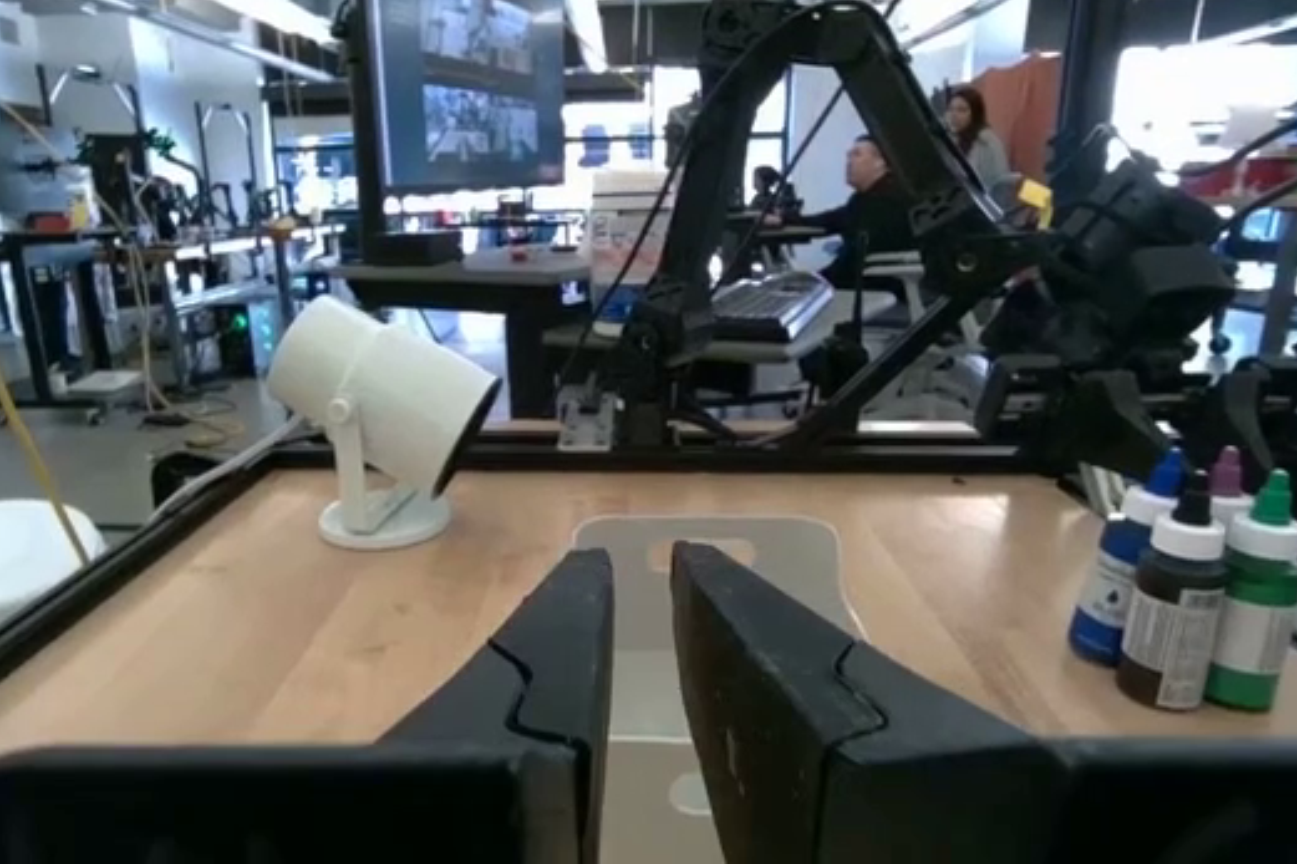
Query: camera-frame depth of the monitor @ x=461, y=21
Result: 53.1 inches
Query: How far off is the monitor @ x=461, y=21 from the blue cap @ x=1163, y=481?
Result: 49.9 inches
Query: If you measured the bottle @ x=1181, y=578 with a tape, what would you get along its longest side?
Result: 4.7 inches
